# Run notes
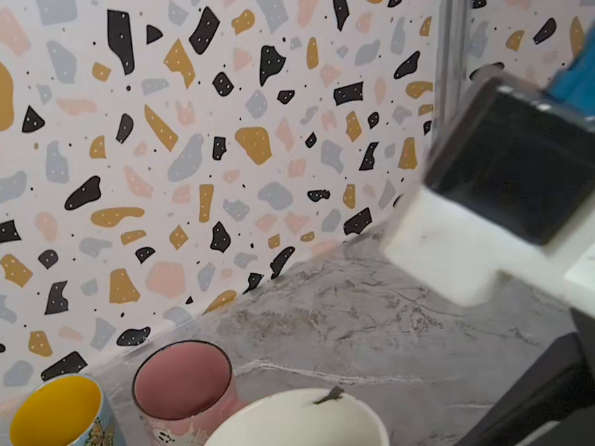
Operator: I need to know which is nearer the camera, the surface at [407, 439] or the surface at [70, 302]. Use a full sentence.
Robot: Weighing the surface at [407, 439] against the surface at [70, 302] for camera distance, the nearer is the surface at [407, 439].
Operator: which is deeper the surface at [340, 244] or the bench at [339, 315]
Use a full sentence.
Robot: Between the surface at [340, 244] and the bench at [339, 315], the more distant from the lens is the surface at [340, 244].
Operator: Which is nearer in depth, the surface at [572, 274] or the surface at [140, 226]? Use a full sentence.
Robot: Between the surface at [140, 226] and the surface at [572, 274], the nearer to the camera turns out to be the surface at [572, 274].
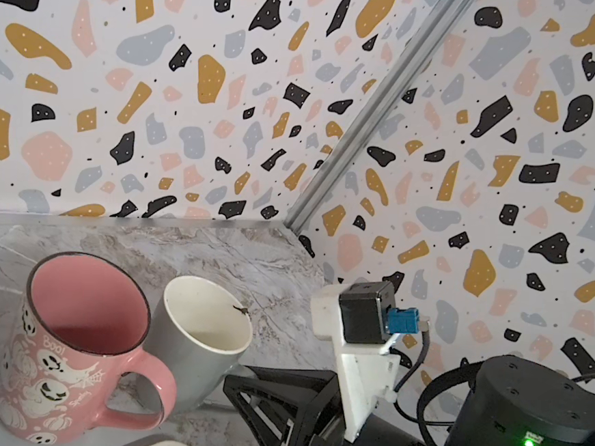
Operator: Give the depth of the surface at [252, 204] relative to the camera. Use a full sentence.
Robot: The range from the camera to the surface at [252, 204] is 79.3 centimetres.
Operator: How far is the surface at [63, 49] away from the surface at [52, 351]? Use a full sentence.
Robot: As the crow flies, the surface at [63, 49] to the surface at [52, 351] is 29.0 centimetres.
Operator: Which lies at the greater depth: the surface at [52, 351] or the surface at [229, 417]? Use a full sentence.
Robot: Of the surface at [52, 351] and the surface at [229, 417], the more remote from the camera is the surface at [229, 417].
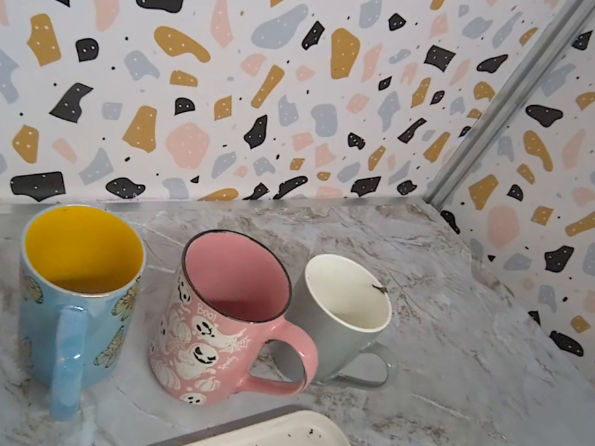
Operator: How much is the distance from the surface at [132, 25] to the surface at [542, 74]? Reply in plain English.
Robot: Straight-line distance, the surface at [132, 25] to the surface at [542, 74]: 60.7 centimetres.
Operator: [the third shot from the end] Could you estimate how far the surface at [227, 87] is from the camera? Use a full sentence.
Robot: The surface at [227, 87] has a depth from the camera of 58.4 centimetres.
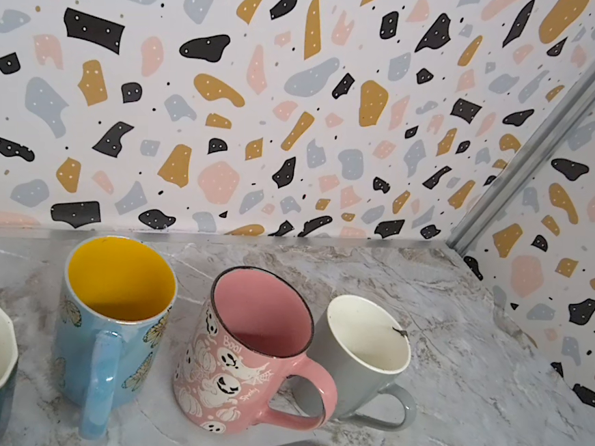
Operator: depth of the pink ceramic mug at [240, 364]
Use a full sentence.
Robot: The scene depth at the pink ceramic mug at [240, 364] is 32.9 centimetres.
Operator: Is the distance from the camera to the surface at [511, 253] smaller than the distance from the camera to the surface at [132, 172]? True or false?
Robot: false
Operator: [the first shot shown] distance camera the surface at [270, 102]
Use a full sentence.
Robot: Relative to the camera, the surface at [270, 102] sits at a depth of 62.6 centimetres.
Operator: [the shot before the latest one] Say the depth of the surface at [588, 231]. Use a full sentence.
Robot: Measured from the camera, the surface at [588, 231] is 74.3 centimetres away.
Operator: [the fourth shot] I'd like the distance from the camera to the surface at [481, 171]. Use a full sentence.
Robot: Relative to the camera, the surface at [481, 171] sits at a depth of 81.7 centimetres.
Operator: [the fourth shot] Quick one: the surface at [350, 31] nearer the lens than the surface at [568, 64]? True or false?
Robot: true
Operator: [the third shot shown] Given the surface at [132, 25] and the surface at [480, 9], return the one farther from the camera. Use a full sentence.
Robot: Between the surface at [132, 25] and the surface at [480, 9], the one lying at greater depth is the surface at [480, 9].
